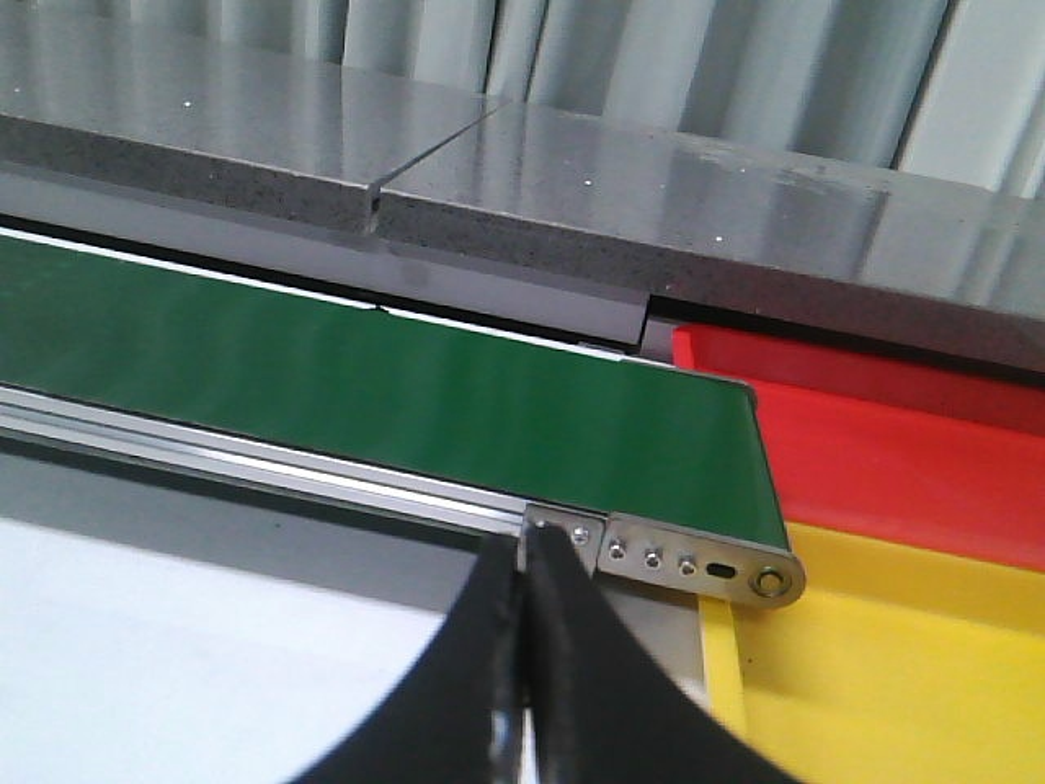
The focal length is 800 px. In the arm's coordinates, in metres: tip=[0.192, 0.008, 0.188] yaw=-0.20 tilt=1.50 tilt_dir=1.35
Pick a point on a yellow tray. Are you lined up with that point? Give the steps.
Yellow tray: at (890, 670)
Where the gripper would land if it went straight down: below the picture
Gap right in the picture ≈ 0.190 m
Gap up in the picture ≈ 0.184 m
Picture right, in the arm's axes = (cos(yaw), sin(yaw)) = (cos(-0.20), sin(-0.20)) = (0.980, -0.199)
Picture up, in the arm's axes = (-sin(yaw), cos(yaw)) = (0.199, 0.980)
Move = gap right * picture right + gap up * picture up = 0.190 * (0.980, -0.199) + 0.184 * (0.199, 0.980) = (0.223, 0.143) m
New position = tip + move = (0.192, 0.008) + (0.223, 0.143) = (0.415, 0.151) m
Length of the move = sqrt(0.223^2 + 0.143^2) = 0.265 m
Lined up (within 0.02 m)? 0.265 >= 0.02, so no
